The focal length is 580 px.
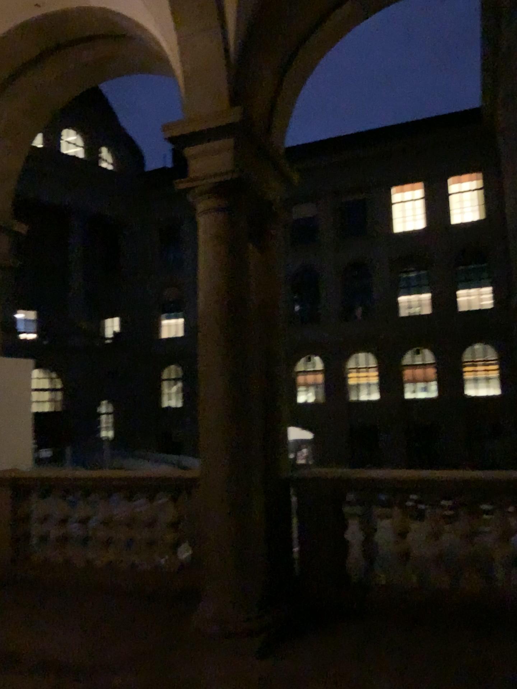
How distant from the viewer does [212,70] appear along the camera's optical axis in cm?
402

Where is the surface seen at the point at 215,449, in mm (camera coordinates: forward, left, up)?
(3816, 278, -745)

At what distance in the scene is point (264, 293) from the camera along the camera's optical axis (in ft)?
14.8

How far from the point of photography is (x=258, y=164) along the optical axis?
4.39 metres

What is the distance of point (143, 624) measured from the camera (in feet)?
13.3

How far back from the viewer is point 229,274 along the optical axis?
3979 mm

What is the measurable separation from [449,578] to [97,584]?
9.63 feet

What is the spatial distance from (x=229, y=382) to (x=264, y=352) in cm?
67

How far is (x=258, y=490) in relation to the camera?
4.18m

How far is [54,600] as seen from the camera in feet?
15.2

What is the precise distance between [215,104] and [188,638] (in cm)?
359

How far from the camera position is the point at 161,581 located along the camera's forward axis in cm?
496

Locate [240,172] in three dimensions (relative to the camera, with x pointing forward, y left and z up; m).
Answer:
(4.09, 0.13, 1.17)

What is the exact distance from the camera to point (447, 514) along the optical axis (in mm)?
4020

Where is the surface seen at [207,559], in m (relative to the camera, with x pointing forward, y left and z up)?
(3.98, 0.35, -1.54)
